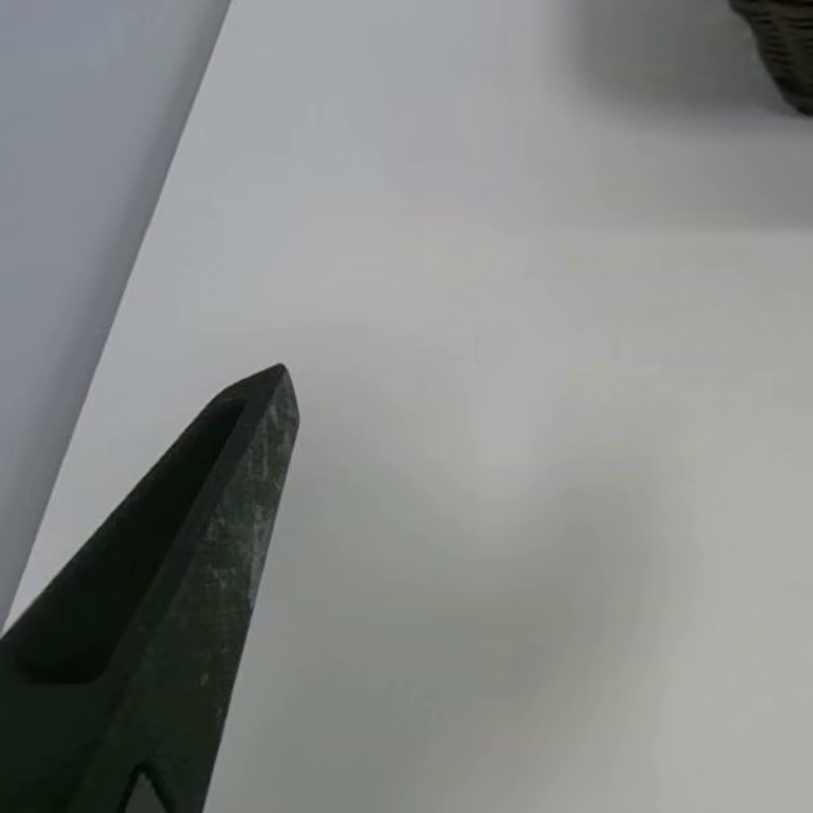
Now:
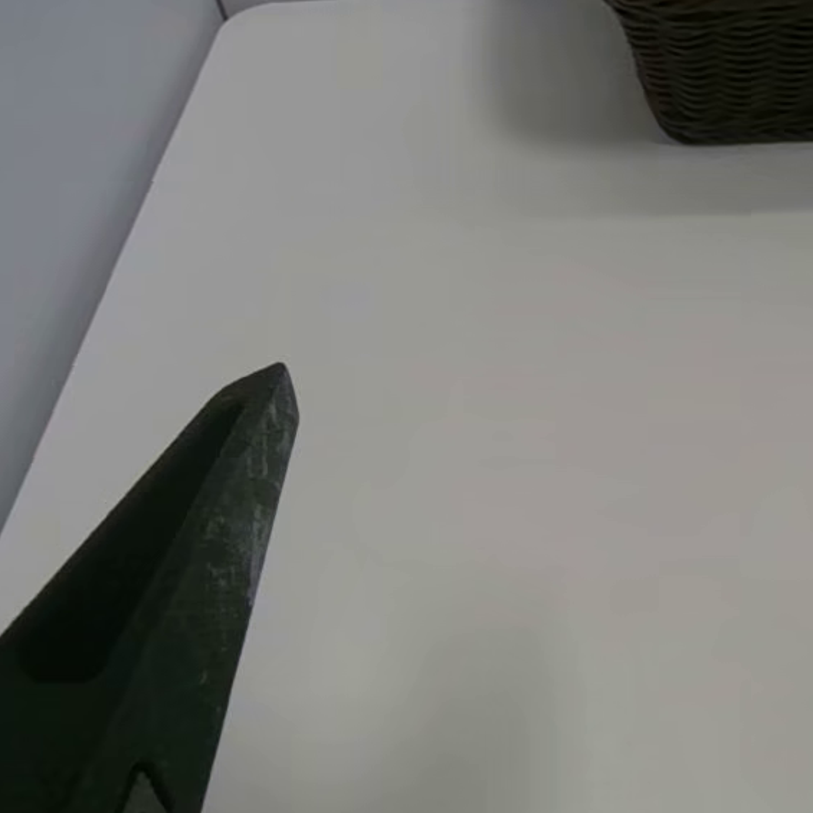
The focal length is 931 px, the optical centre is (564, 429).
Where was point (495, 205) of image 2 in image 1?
[568, 199]
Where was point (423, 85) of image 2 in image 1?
[500, 15]
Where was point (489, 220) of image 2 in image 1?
[559, 222]
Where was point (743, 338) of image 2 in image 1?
out of view
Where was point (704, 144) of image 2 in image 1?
out of view
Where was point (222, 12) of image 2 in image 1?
out of view
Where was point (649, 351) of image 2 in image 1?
[729, 430]
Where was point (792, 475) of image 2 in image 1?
out of view
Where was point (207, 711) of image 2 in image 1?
on the gripper
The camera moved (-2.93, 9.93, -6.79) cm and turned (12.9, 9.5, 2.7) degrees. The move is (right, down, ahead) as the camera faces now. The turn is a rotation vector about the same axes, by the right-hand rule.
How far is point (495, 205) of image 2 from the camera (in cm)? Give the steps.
In image 1: (568, 199)
Lens distortion: small
With the camera's turn undone = (568, 199) rotated by (-12.9, -9.5, -2.7) degrees = (408, 416)
Disparity in y = 416 − 205 = 211 px
Pixels from centre = 416 − 429 = -13 px
Depth = (focal length × move down − pixels from centre × move ahead) / disparity = (931 × 9.93 − (-13) × (-6.79)) / 211 = (9244.83 − 88.27) / 211 = 9156.56 / 211 = 43.4 cm
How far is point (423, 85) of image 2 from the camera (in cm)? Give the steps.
In image 1: (500, 15)
Lens distortion: small
With the camera's turn undone = (500, 15) rotated by (-12.9, -9.5, -2.7) degrees = (337, 247)
Disparity in y = 247 − 85 = 162 px
Pixels from centre = 247 − 429 = -182 px
Depth = (focal length × move down − pixels from centre × move ahead) / disparity = (931 × 9.93 − (-182) × (-6.79)) / 162 = (9244.83 − 1235.78) / 162 = 8009.05 / 162 = 49.4 cm
